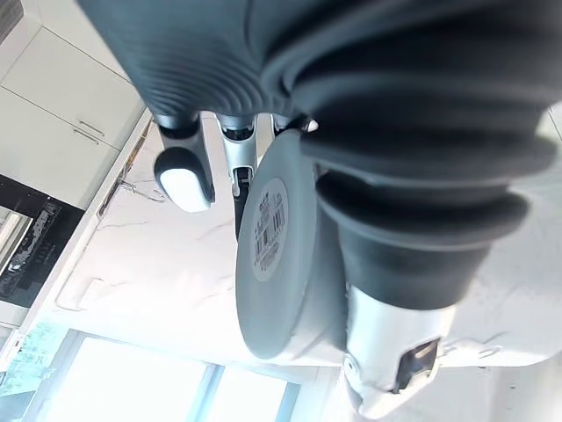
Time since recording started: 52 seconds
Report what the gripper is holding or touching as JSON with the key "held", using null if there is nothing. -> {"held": "pale grey round object with a barcode sticker"}
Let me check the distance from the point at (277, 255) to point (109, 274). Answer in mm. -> Roughly 1717 mm
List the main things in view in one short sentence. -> A robot hand, a pale round object with a barcode sticker, a white marbled surface, white cabinets, a black appliance and a bright window are in view.
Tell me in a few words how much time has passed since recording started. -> 52 seconds
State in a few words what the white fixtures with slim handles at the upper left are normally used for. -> storing household items
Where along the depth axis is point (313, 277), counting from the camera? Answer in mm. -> Roughly 72 mm
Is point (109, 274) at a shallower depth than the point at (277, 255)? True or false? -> False
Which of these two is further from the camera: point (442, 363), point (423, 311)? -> Point (442, 363)
